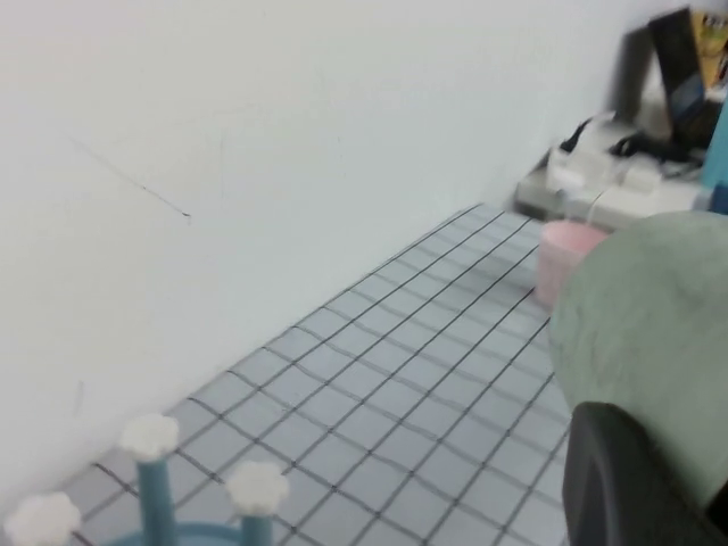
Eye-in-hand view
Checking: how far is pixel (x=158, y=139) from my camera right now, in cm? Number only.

50.3

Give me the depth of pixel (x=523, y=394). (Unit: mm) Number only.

712

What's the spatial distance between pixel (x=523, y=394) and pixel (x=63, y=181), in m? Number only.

0.480

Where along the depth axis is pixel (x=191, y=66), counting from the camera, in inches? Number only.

19.8

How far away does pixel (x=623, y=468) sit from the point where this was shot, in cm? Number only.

8.8

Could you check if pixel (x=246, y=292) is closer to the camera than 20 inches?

no

